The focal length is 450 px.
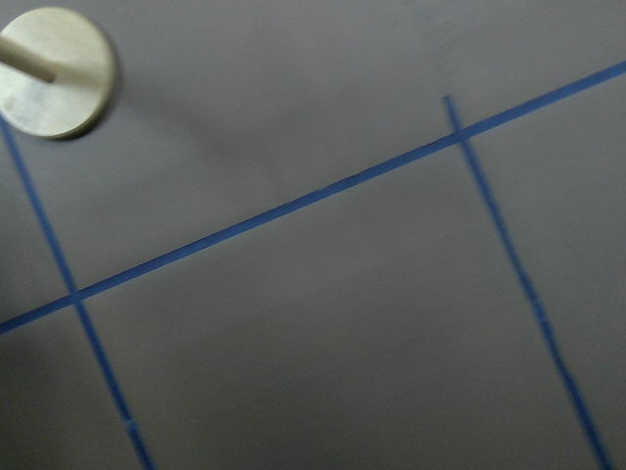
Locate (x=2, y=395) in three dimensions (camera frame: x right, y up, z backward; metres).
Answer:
(-0.312, -0.158, -0.454)

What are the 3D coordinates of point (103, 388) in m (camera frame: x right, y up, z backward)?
(-0.205, -0.147, -0.444)

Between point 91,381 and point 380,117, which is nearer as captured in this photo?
point 380,117

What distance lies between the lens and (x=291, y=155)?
42.2 centimetres

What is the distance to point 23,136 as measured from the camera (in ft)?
1.464

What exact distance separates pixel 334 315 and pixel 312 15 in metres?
0.277

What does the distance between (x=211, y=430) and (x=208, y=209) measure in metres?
0.211

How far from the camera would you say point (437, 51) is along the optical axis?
16.07 inches

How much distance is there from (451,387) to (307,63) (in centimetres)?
32.4

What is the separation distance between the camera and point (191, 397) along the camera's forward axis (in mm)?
436

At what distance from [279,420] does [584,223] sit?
329 mm

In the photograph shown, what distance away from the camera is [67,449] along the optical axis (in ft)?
1.472

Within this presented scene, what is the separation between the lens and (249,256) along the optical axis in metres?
0.428

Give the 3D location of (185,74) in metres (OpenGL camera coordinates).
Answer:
(-0.121, 0.154, -0.430)

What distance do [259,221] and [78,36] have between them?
0.812 ft

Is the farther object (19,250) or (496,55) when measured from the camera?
(19,250)

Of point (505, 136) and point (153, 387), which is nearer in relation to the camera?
point (505, 136)

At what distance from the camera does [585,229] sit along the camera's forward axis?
0.400m

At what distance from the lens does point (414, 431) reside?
1.369 feet

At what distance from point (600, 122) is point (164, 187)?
39.8cm

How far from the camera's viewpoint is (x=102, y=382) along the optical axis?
1.456 feet
